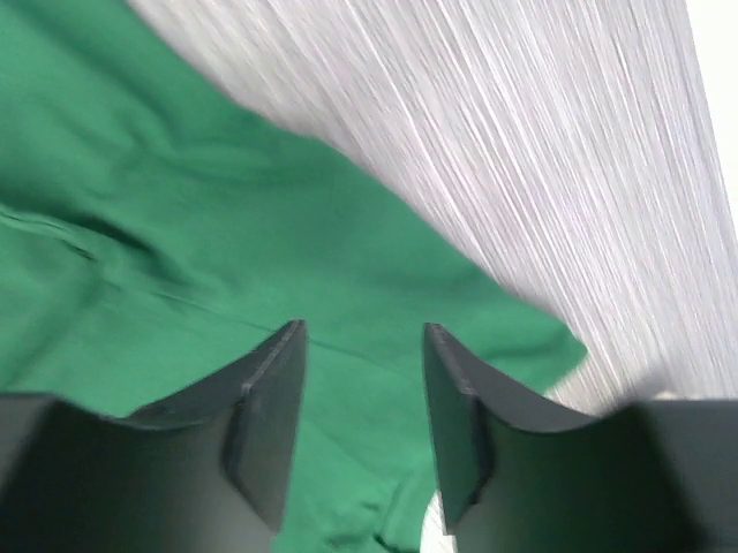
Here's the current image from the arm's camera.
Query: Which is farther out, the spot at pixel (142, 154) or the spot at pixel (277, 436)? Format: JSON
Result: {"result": "spot at pixel (142, 154)"}
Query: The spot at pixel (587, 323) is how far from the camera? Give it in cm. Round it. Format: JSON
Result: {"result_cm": 33}
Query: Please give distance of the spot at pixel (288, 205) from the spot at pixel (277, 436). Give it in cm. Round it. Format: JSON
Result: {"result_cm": 14}
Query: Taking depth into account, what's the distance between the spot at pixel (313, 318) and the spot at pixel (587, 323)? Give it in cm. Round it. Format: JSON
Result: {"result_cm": 21}
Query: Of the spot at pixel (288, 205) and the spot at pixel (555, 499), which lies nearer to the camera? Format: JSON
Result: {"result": "spot at pixel (555, 499)"}
